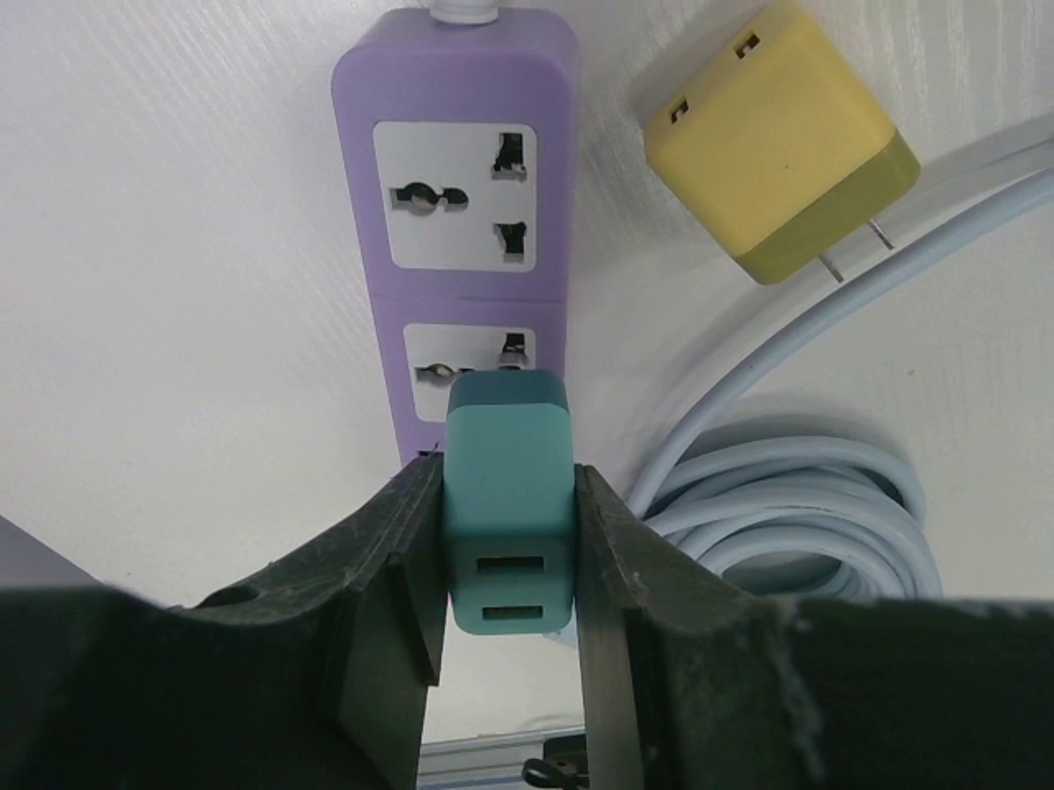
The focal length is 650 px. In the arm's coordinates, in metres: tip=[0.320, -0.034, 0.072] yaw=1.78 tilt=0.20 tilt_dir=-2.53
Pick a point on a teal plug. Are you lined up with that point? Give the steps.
Teal plug: pixel (511, 460)
Where the gripper would land: (514, 471)
Gap right in the picture ~ 0.000 m
Gap up in the picture ~ 0.016 m
Picture right, in the arm's axes = (cos(yaw), sin(yaw)) = (cos(1.78), sin(1.78)) = (-0.208, 0.978)
Picture up, in the arm's axes = (-sin(yaw), cos(yaw)) = (-0.978, -0.208)
Move = gap right * picture right + gap up * picture up = 0.000 * (-0.208, 0.978) + 0.016 * (-0.978, -0.208) = (-0.016, -0.003) m
Goal = tip + move = (0.320, -0.034) + (-0.016, -0.003) = (0.304, -0.037) m
Distance to move = sqrt((-0.016)**2 + (-0.003)**2) = 0.016 m
Lined up (within 0.02 m)? 0.016 < 0.02, so yes
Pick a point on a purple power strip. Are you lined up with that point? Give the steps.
Purple power strip: pixel (419, 69)
Where the gripper would land: (514, 471)
Gap right in the picture ~ -0.021 m
Gap up in the picture ~ 0.077 m
Picture right, in the arm's axes = (cos(yaw), sin(yaw)) = (cos(1.78), sin(1.78)) = (-0.208, 0.978)
Picture up, in the arm's axes = (-sin(yaw), cos(yaw)) = (-0.978, -0.208)
Move = gap right * picture right + gap up * picture up = -0.021 * (-0.208, 0.978) + 0.077 * (-0.978, -0.208) = (-0.071, -0.037) m
Goal = tip + move = (0.320, -0.034) + (-0.071, -0.037) = (0.249, -0.071) m
Distance to move = sqrt((-0.071)**2 + (-0.037)**2) = 0.080 m
Lined up (within 0.02 m)? 0.080 >= 0.02, so no
